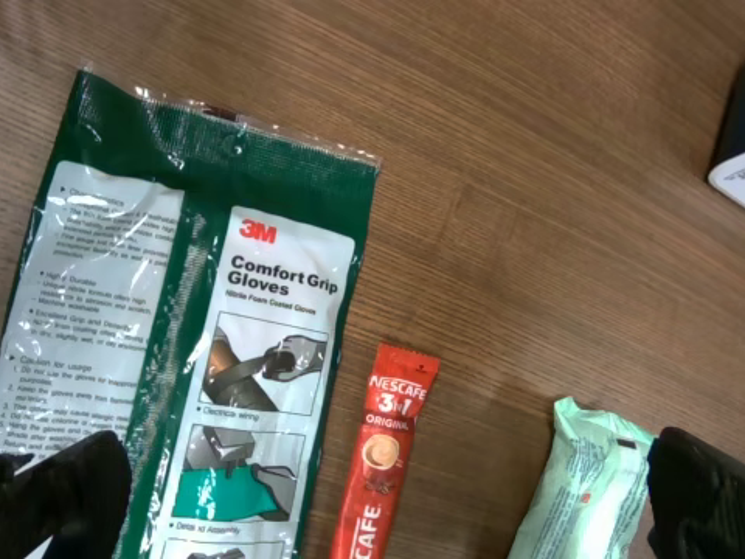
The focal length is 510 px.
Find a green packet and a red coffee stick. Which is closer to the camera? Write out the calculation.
Green packet: at (193, 249), depth ≈ 21.2 cm
Red coffee stick: at (407, 370), depth ≈ 24.8 cm
Compare the depths: 21.2 < 24.8
Closer to the camera: green packet
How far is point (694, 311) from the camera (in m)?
0.328
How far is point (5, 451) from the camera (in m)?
0.188
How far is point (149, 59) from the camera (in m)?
0.224
